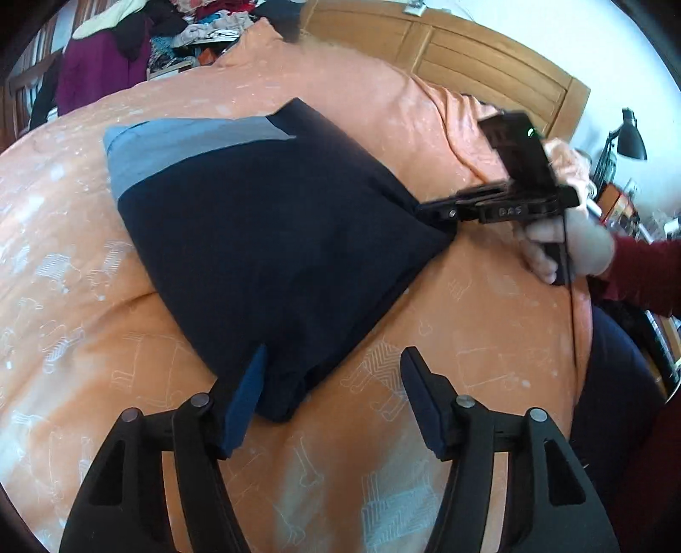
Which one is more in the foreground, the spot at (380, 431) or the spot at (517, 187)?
The spot at (380, 431).
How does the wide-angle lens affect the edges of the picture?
They look curved, with dark corners.
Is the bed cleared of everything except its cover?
No, a dark folded cloth is lying on it.
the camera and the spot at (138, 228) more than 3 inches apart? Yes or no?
Yes.
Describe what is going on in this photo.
A dark folded cloth with a grey-blue section lies on a bed with a patterned orange cover. A person in a dark red sleeve holds a black gripping tool that is pinching one side of the cloth, while another gripper with two black jaws reaches in from the bottom of the view. Behind them are a wooden headboard, a pile of clothes and a black lamp.
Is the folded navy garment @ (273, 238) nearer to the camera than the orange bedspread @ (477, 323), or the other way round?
The folded navy garment.
